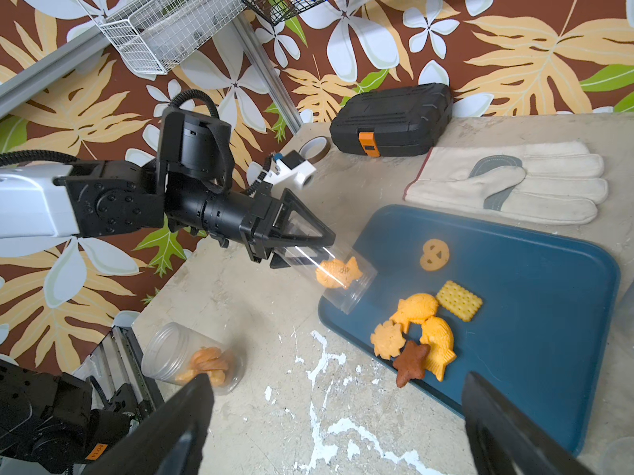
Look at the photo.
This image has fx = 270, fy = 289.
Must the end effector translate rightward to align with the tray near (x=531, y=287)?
yes
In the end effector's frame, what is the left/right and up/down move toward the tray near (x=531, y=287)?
right: 22.2 centimetres and down: 9.6 centimetres
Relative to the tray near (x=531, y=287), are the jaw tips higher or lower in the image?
lower
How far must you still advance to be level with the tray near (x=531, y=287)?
around 18.7 centimetres
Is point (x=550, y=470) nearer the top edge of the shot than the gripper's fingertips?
no
